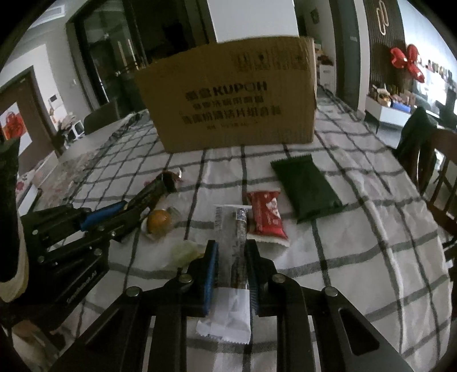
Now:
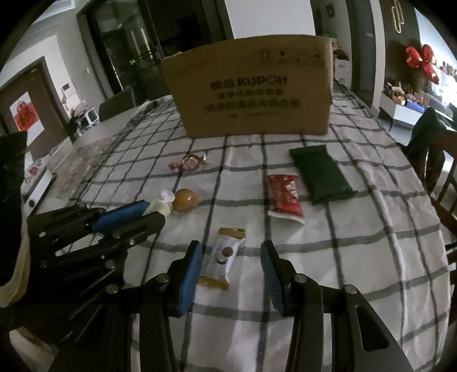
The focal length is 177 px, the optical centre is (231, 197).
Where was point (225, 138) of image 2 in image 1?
[204, 152]
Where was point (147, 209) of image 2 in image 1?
moved
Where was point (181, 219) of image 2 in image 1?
[155, 244]
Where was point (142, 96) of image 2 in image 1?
[128, 108]
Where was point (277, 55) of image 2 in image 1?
[255, 59]
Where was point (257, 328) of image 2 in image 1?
[240, 360]
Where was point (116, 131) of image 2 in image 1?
[98, 145]
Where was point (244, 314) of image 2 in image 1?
[224, 346]
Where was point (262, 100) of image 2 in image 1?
[240, 109]
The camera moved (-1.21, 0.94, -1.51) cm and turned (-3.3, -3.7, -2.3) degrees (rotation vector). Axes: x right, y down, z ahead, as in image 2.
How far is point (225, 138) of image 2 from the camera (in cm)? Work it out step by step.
Same point in image 1: (204, 152)
Lens distortion: small
Corrected for the turn = (204, 152) rotated by (3.3, 3.7, 2.3) degrees = (217, 141)
Parallax in x = 217 - 225 = -8 px, too small to triangulate
Depth: about 26.6 cm
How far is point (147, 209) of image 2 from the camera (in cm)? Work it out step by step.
Same point in image 1: it moved, so can't triangulate
Depth: about 14.6 cm
